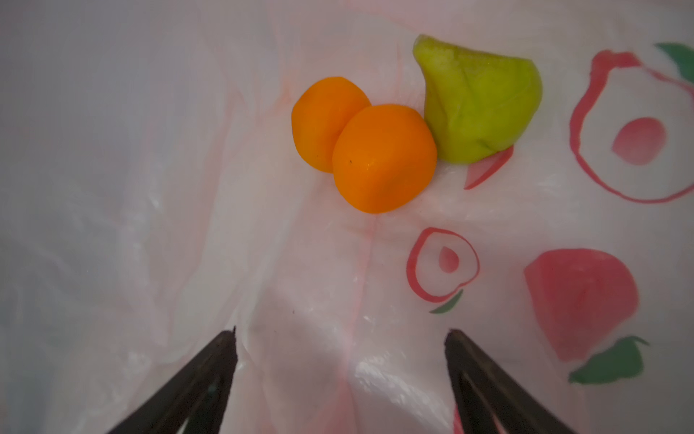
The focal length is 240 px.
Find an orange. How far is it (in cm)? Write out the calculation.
Location: (384, 156)
Endpoints: (335, 181), (431, 133)
Span in pixels = √((431 - 335)² + (181 - 133)²) = 107 px
Physical span ≈ 7.3 cm
Distance from the camera = focal length · physical span / span in pixels = 240 · 7.3 / 107 = 16.4 cm
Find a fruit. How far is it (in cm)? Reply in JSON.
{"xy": [483, 97], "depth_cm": 14.7}
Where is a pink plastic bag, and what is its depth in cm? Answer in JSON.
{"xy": [548, 213], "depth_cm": 15.4}
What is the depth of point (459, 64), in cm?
14.3
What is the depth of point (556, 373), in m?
0.126
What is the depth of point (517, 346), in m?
0.135
